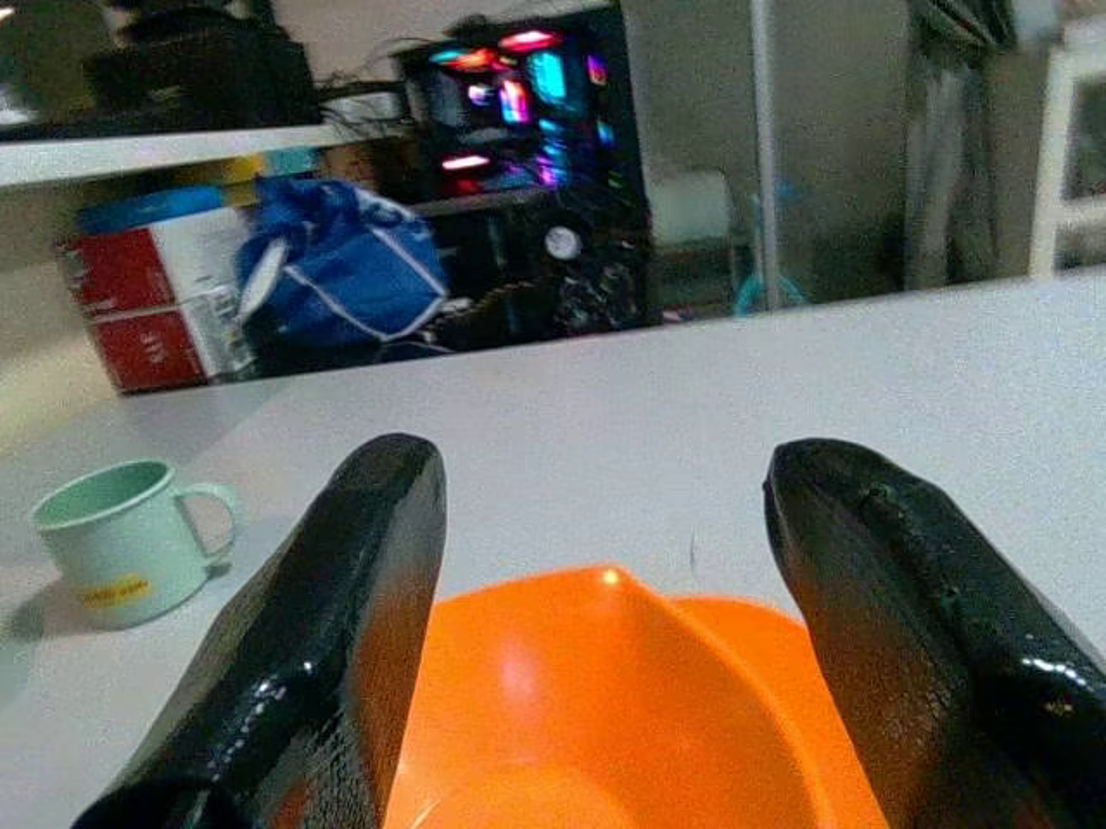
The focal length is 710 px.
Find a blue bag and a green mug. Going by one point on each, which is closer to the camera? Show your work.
Blue bag: at (339, 263), depth ≈ 91.7 cm
Green mug: at (116, 527), depth ≈ 39.4 cm
Comparison: 39.4 < 91.7
Closer: green mug
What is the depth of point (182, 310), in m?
0.89
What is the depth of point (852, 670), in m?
0.08
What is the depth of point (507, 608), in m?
0.29
